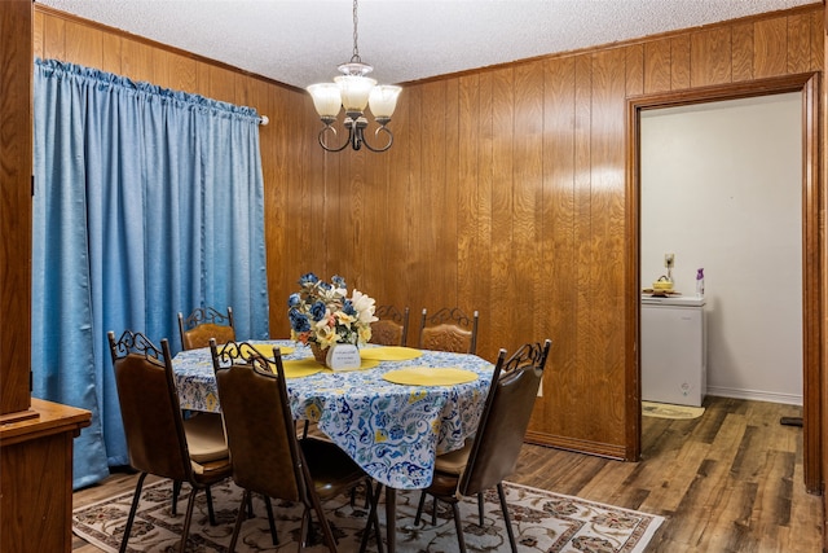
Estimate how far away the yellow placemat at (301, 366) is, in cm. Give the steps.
Edge pixels: (284, 371), (324, 367)
Actual size ~ 17.5 cm
Size in the image = sqrt((324 - 284)**2 + (371 - 367)**2) = 40 px
Focal length ~ 620 px
Depth = focal length * actual size / size in the image = 620 * 17.5 / 40 = 271.2 cm
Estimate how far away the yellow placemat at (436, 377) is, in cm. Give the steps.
Edge pixels: (382, 376), (477, 376)
Actual size ~ 38.1 cm
Size in the image = 477 - 382 = 95 px
Depth = focal length * actual size / size in the image = 620 * 38.1 / 95 = 248.7 cm
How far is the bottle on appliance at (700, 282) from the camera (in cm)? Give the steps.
Edge pixels: (699, 268), (700, 297)
Actual size ~ 25.4 cm
Size in the image = sqrt((700 - 699)**2 + (297 - 268)**2) = 29 px
Depth = focal length * actual size / size in the image = 620 * 25.4 / 29 = 543.0 cm
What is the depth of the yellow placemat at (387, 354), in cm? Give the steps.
Edge pixels: (359, 353), (422, 353)
Actual size ~ 31.0 cm
Size in the image = 422 - 359 = 63 px
Depth = focal length * actual size / size in the image = 620 * 31.0 / 63 = 305.1 cm
